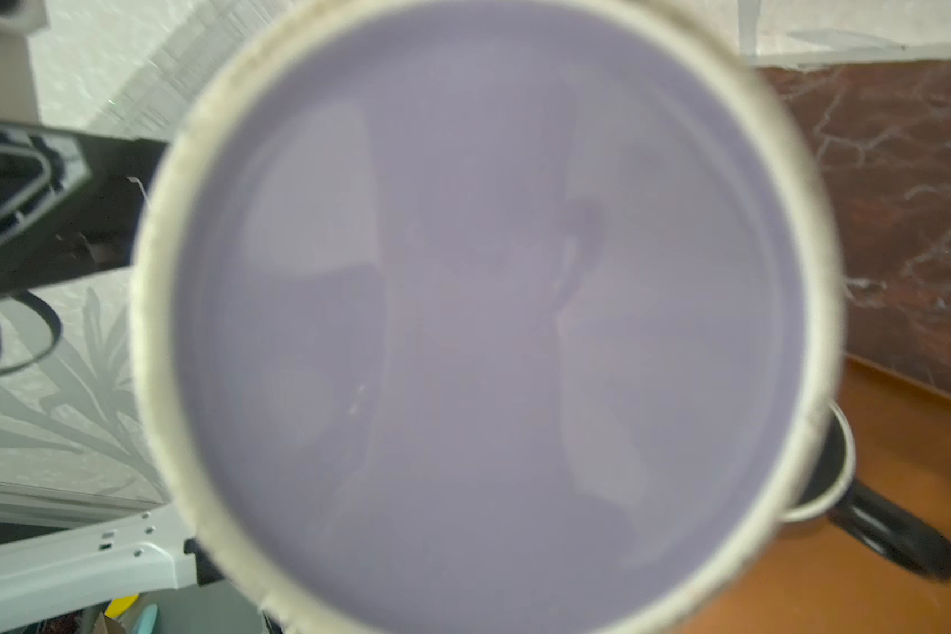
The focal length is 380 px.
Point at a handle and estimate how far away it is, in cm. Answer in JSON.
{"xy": [865, 515], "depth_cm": 18.1}
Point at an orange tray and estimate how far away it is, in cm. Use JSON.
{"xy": [801, 583], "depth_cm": 23.9}
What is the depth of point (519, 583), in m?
0.069
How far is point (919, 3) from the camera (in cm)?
34.9
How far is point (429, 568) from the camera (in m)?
0.068
